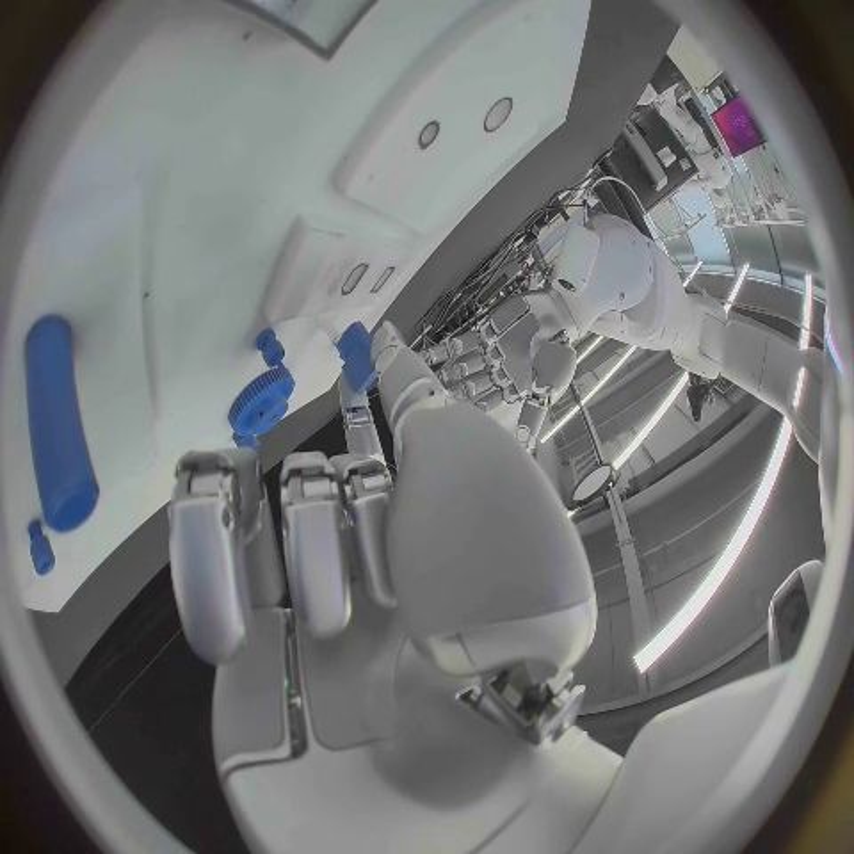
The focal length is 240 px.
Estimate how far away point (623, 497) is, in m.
2.52
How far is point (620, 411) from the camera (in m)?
3.42
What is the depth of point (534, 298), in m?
0.22
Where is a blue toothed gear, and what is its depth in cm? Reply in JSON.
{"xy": [262, 404], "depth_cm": 16.1}
